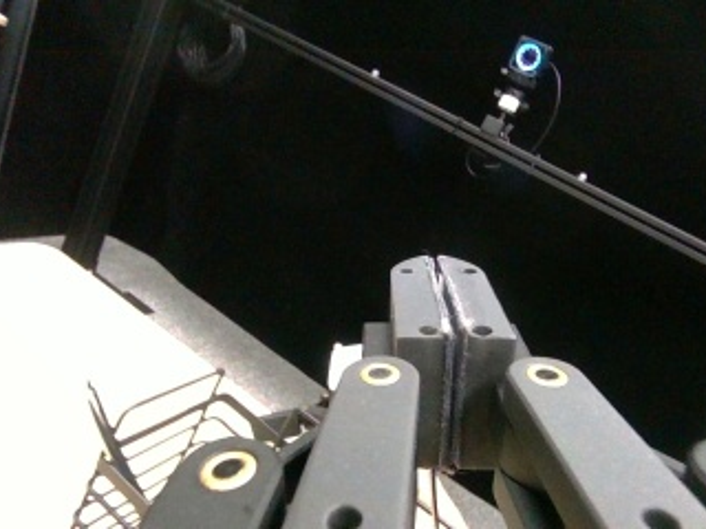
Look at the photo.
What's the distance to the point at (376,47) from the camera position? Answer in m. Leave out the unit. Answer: 1.234
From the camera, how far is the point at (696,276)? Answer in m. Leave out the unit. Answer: 0.988
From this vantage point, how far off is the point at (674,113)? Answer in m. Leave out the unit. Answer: 0.973
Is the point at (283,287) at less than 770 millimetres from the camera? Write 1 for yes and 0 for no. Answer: 0
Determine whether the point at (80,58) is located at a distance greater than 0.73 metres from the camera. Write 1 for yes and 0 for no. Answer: 1
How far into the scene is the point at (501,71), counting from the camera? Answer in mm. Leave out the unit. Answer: 1090
